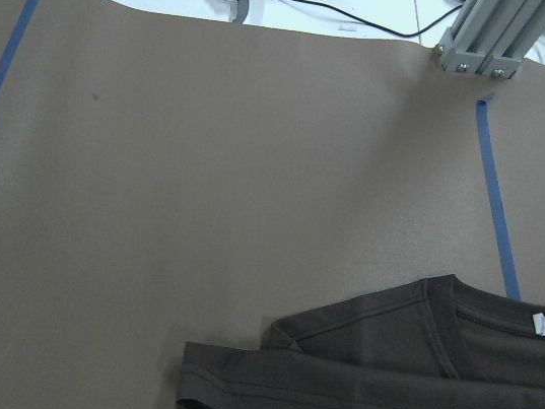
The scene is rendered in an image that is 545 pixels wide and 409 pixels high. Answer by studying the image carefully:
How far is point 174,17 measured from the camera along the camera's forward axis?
1.389 feet

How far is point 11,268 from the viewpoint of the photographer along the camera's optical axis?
29.9 centimetres

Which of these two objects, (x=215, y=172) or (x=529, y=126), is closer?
(x=215, y=172)

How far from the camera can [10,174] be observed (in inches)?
13.03

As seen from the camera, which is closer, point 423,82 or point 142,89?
point 142,89

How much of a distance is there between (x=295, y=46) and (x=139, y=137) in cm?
16.6

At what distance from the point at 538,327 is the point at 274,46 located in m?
0.30

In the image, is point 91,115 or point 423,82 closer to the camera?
point 91,115

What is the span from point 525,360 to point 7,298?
0.33 metres

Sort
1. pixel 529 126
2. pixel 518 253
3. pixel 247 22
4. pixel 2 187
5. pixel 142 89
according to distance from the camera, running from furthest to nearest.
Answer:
1. pixel 247 22
2. pixel 529 126
3. pixel 142 89
4. pixel 518 253
5. pixel 2 187

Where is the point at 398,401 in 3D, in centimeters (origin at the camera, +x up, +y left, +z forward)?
(-12.0, -7.7, 28.7)

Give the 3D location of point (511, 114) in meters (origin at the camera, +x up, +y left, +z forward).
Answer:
(0.079, -0.208, 0.416)

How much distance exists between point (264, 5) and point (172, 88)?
28.3cm

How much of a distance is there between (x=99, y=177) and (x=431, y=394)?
26.6 centimetres

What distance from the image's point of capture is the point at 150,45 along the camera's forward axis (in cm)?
40.5

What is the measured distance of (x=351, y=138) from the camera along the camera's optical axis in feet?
1.25

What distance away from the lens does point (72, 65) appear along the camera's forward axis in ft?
1.26

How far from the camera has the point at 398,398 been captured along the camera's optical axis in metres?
0.29

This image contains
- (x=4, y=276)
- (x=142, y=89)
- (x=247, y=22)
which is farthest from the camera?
(x=247, y=22)

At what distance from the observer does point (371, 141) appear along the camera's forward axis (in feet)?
1.26

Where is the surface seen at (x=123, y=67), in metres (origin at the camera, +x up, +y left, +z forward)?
(0.113, 0.123, 0.390)

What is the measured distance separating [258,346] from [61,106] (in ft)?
0.78

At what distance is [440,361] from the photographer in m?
0.30
